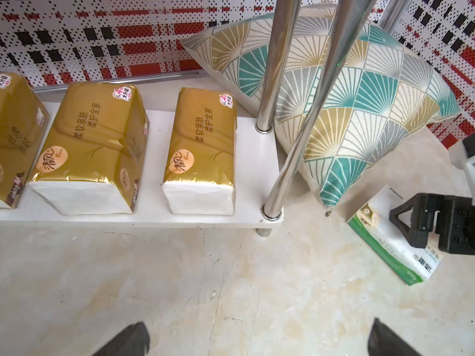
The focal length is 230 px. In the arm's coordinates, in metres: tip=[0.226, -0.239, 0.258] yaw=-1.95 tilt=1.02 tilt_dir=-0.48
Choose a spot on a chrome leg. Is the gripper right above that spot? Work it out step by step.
Chrome leg: at (352, 14)
Going straight down, the gripper lands at: (223, 347)
Gap right in the image ≈ 0.045 m
Gap up in the image ≈ 0.140 m
Image right, in the arm's axes = (cos(yaw), sin(yaw)) = (cos(-1.95), sin(-1.95)) = (-0.370, -0.929)
Image up, in the arm's axes = (-sin(yaw), cos(yaw)) = (0.929, -0.370)
Move = gap right · image right + gap up · image up = 0.045 · (-0.370, -0.929) + 0.140 · (0.929, -0.370) = (0.113, -0.094) m
Goal = tip + move = (0.226, -0.239) + (0.113, -0.094) = (0.339, -0.333) m
Distance to move = √(0.113² + (-0.094)²) = 0.147 m
Lined up (within 0.02 m)? 0.147 ≥ 0.02, so no
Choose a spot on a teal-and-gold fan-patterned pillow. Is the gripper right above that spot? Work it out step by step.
Teal-and-gold fan-patterned pillow: at (389, 95)
Going straight down, the gripper lands at: (223, 347)
Gap right in the image ≈ 0.232 m
Gap up in the image ≈ 0.320 m
Image right, in the arm's axes = (cos(yaw), sin(yaw)) = (cos(-1.95), sin(-1.95)) = (-0.370, -0.929)
Image up, in the arm's axes = (-sin(yaw), cos(yaw)) = (0.929, -0.370)
Move = gap right · image right + gap up · image up = 0.232 · (-0.370, -0.929) + 0.320 · (0.929, -0.370) = (0.211, -0.334) m
Goal = tip + move = (0.226, -0.239) + (0.211, -0.334) = (0.437, -0.573) m
Distance to move = √(0.211² + (-0.334)²) = 0.395 m
Lined up (within 0.02 m)? 0.395 ≥ 0.02, so no
